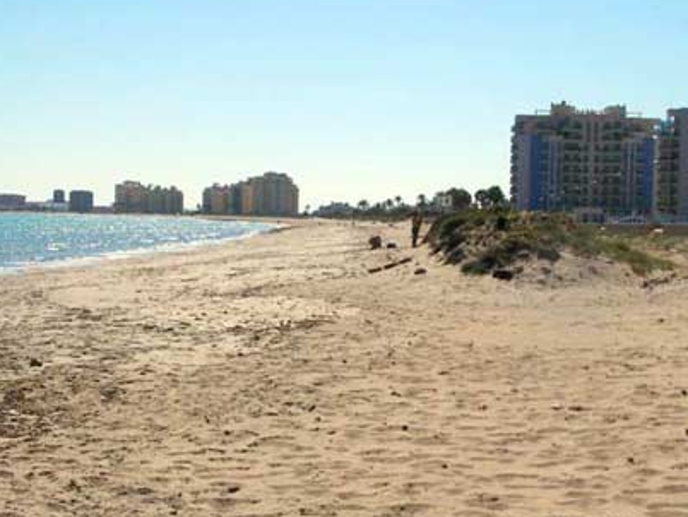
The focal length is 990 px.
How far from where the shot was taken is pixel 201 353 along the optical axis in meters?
12.4

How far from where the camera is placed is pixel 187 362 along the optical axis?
38.2ft

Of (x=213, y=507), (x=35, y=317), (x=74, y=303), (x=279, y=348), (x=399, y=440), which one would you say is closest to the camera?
(x=213, y=507)

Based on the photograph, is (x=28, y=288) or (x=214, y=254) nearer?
(x=28, y=288)

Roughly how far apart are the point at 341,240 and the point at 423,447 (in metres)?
53.3

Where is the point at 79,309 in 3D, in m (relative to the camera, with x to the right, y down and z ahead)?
(-5.17, 0.99, 19.24)

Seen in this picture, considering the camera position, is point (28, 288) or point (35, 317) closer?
point (35, 317)

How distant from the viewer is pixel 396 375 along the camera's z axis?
10152mm

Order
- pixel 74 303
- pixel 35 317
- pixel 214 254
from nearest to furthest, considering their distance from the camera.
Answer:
1. pixel 35 317
2. pixel 74 303
3. pixel 214 254

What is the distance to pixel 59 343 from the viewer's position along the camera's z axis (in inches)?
535

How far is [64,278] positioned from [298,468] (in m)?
26.7

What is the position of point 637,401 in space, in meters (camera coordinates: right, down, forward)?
(2.47, 1.21, 8.42)

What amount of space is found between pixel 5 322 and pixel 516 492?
12.5 metres

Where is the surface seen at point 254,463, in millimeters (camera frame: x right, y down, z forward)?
(-628, 1430, 6861)

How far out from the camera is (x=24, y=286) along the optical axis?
27.0 metres

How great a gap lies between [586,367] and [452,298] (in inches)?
325

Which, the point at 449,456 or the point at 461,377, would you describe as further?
the point at 461,377

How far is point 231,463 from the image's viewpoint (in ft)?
22.5

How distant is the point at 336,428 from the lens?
7842mm

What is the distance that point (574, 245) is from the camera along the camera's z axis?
72.5ft

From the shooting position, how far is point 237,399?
30.0ft

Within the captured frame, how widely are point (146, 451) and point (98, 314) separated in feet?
36.6

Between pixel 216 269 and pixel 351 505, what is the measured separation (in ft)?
99.0
